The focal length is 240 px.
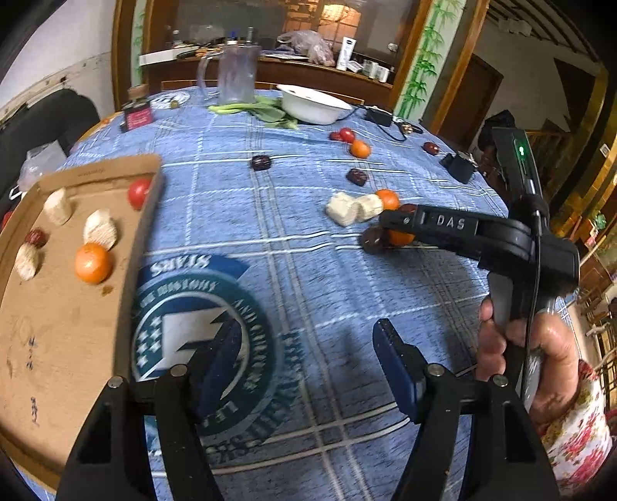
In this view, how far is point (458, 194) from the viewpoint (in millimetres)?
366

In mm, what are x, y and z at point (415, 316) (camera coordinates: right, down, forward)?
(93, 49, 186)

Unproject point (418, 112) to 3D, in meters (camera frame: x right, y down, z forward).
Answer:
(0.583, -0.775, 0.972)

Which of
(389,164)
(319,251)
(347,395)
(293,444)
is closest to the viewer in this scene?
(293,444)

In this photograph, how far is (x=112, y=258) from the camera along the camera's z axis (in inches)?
5.98

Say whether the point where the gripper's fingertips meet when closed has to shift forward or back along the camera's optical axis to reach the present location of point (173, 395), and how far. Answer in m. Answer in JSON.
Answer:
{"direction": "back", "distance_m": 0.070}

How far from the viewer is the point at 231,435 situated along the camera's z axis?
10.5 centimetres

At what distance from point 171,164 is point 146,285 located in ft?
0.585

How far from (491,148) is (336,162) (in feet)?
10.770

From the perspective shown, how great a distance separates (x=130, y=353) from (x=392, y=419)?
0.182m

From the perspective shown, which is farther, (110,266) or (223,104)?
(223,104)

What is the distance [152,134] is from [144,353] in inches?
13.49

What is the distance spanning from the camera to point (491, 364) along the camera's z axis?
119 millimetres

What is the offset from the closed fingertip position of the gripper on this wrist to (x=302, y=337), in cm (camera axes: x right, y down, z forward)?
(-0.3, 1.8, 2.5)

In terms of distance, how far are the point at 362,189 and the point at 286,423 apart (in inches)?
10.64

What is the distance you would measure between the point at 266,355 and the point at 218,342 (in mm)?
53

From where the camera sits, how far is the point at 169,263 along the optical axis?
6.64 inches

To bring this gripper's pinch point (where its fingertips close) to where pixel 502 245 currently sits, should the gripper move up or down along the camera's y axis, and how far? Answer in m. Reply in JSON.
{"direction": "up", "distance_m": 0.043}

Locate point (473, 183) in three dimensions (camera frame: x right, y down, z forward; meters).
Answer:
(0.380, -0.174, 0.424)

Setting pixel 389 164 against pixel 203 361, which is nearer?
pixel 203 361

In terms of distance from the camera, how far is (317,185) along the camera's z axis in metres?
0.272

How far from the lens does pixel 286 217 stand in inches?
8.95

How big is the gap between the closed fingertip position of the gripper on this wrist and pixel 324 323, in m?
0.038

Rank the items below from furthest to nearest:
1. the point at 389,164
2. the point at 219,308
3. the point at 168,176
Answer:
the point at 389,164, the point at 168,176, the point at 219,308

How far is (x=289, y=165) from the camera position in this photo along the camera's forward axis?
11.41 inches

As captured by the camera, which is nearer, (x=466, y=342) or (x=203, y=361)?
(x=203, y=361)

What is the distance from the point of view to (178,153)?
0.264 m
